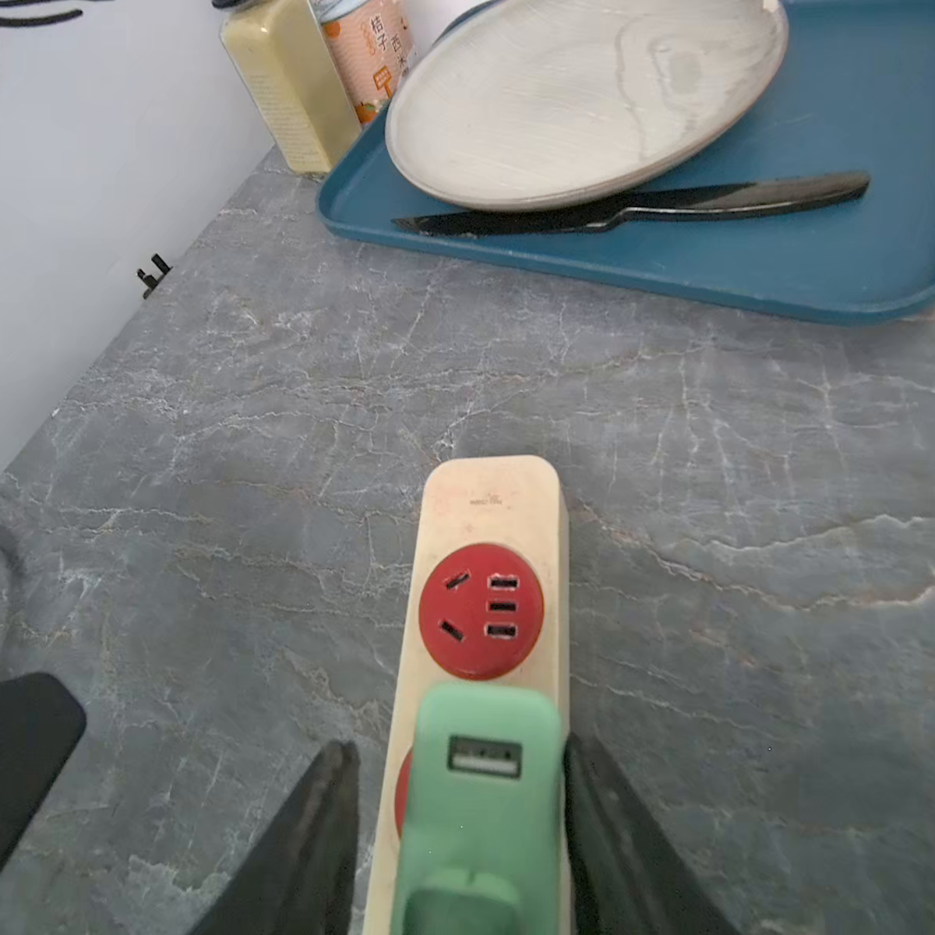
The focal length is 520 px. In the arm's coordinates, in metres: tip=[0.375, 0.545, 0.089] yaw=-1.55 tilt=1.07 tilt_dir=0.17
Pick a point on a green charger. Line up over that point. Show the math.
Green charger: pixel (484, 817)
Spot straight below the gripper: (463, 765)
Offset right in the picture ≈ 0.006 m
Offset up in the picture ≈ -0.007 m
Picture right, in the arm's axes = (cos(yaw), sin(yaw)) = (cos(-1.55), sin(-1.55)) = (0.021, -1.000)
Picture up, in the arm's axes = (-sin(yaw), cos(yaw)) = (1.000, 0.021)
Move = offset right × picture right + offset up × picture up = 0.006 × (0.021, -1.000) + (-0.007) × (1.000, 0.021) = (-0.007, -0.006) m
Target = tip + move = (0.375, 0.545) + (-0.007, -0.006) = (0.368, 0.539) m
Length of the move = √((-0.007)² + (-0.006)²) = 0.009 m
Lined up to begin with (within 0.02 m)? 0.009 < 0.02, so yes
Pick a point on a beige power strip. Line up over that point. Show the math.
Beige power strip: pixel (488, 503)
Spot straight below the gripper: (463, 765)
Offset right in the picture ≈ -0.002 m
Offset up in the picture ≈ 0.073 m
Picture right, in the arm's axes = (cos(yaw), sin(yaw)) = (cos(-1.55), sin(-1.55)) = (0.021, -1.000)
Picture up, in the arm's axes = (-sin(yaw), cos(yaw)) = (1.000, 0.021)
Move = offset right × picture right + offset up × picture up = -0.002 × (0.021, -1.000) + 0.073 × (1.000, 0.021) = (0.073, 0.004) m
Target = tip + move = (0.375, 0.545) + (0.073, 0.004) = (0.448, 0.549) m
Length of the move = √(0.073² + 0.004²) = 0.073 m
Lined up to begin with (within 0.02 m)? 0.073 ≥ 0.02, so no
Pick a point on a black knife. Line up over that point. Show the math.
Black knife: pixel (658, 207)
Spot straight below the gripper: (463, 765)
Offset right in the picture ≈ 0.077 m
Offset up in the picture ≈ 0.212 m
Picture right, in the arm's axes = (cos(yaw), sin(yaw)) = (cos(-1.55), sin(-1.55)) = (0.021, -1.000)
Picture up, in the arm's axes = (-sin(yaw), cos(yaw)) = (1.000, 0.021)
Move = offset right × picture right + offset up × picture up = 0.077 × (0.021, -1.000) + 0.212 × (1.000, 0.021) = (0.214, -0.073) m
Target = tip + move = (0.375, 0.545) + (0.214, -0.073) = (0.589, 0.472) m
Length of the move = √(0.214² + (-0.073)²) = 0.226 m
Lined up to begin with (within 0.02 m)? 0.226 ≥ 0.02, so no
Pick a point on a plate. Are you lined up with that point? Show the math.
Plate: pixel (578, 99)
Spot straight below the gripper: (463, 765)
Offset right in the picture ≈ 0.053 m
Offset up in the picture ≈ 0.306 m
Picture right, in the arm's axes = (cos(yaw), sin(yaw)) = (cos(-1.55), sin(-1.55)) = (0.021, -1.000)
Picture up, in the arm's axes = (-sin(yaw), cos(yaw)) = (1.000, 0.021)
Move = offset right × picture right + offset up × picture up = 0.053 × (0.021, -1.000) + 0.306 × (1.000, 0.021) = (0.307, -0.047) m
Target = tip + move = (0.375, 0.545) + (0.307, -0.047) = (0.682, 0.498) m
Length of the move = √(0.307² + (-0.047)²) = 0.311 m
Lined up (within 0.02 m)? 0.311 ≥ 0.02, so no
